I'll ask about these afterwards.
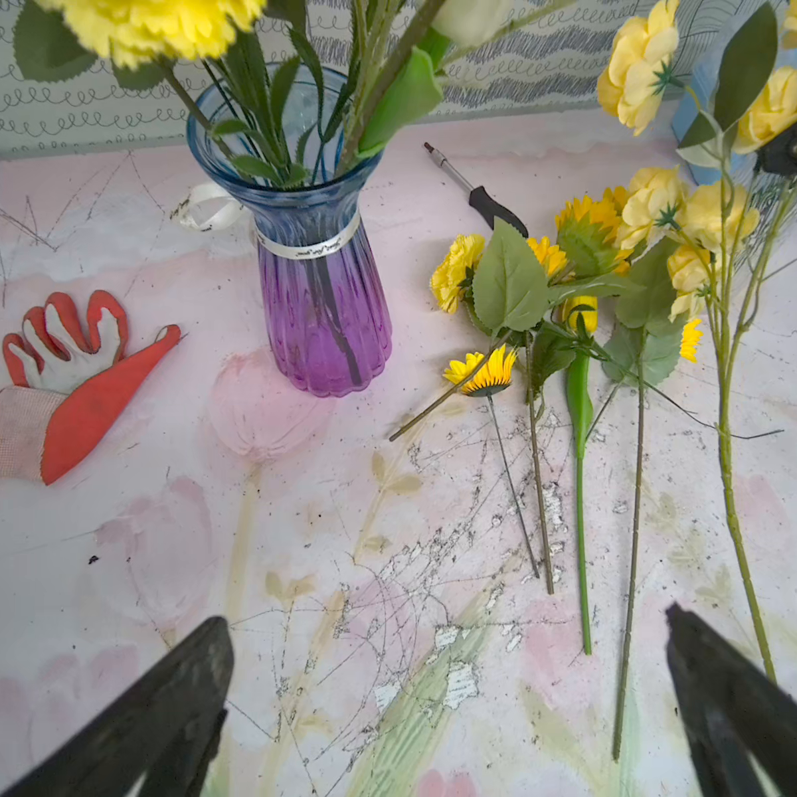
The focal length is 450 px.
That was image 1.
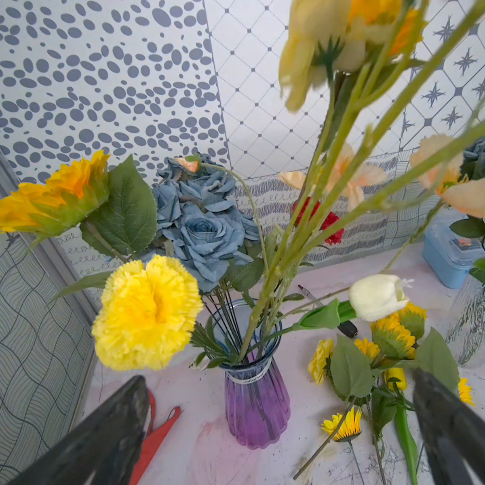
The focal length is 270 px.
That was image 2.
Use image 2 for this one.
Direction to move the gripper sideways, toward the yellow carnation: right.
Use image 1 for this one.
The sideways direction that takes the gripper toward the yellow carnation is left.
